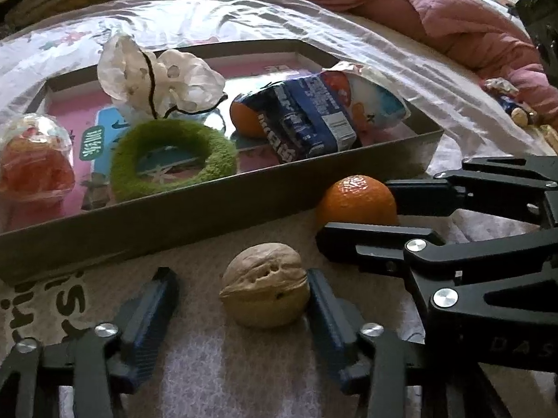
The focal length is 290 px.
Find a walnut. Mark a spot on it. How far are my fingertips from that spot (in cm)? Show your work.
Where the fingertips would meet: pixel (242, 274), depth ≈ 13.1 cm
Walnut: pixel (265, 285), depth ≈ 9.5 cm
Forward = object depth - fingertip depth = 9.5 - 13.1 = -3.6 cm
Right of the fingertips ≈ 0.8 cm
Down from the fingertips ≈ -0.5 cm
Total distance = √(forward² + right² + down²) = √((-3.6)² + 0.8² + (-0.5)²) = 3.7 cm
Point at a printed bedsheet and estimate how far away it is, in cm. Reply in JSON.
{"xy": [247, 392], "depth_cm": 8.9}
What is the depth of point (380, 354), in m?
0.06
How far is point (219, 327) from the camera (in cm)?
10.7
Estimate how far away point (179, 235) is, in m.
0.13
